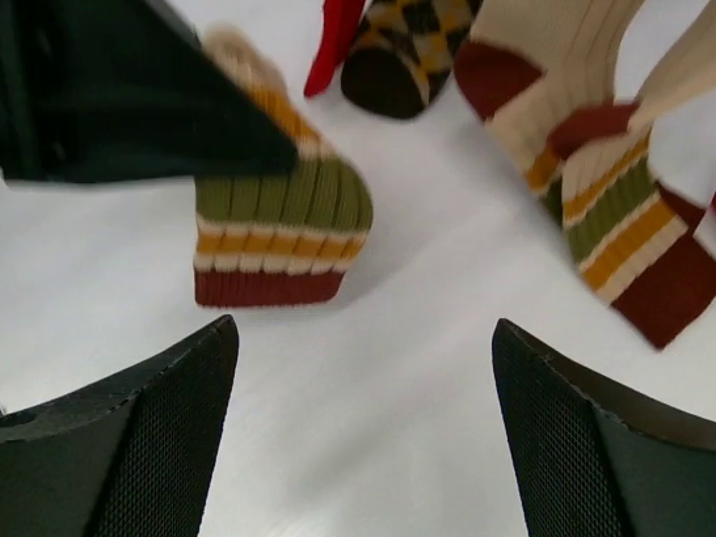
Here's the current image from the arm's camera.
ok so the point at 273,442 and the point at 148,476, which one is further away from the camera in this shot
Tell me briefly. The point at 273,442 is further away.
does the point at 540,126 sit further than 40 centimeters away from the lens No
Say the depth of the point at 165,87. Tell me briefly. It's 15.8 centimeters away.
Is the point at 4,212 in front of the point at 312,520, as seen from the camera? No
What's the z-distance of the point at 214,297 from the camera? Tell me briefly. The camera is 23.7 centimeters from the point at 214,297.
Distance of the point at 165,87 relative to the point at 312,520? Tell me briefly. Around 22.0 centimeters.
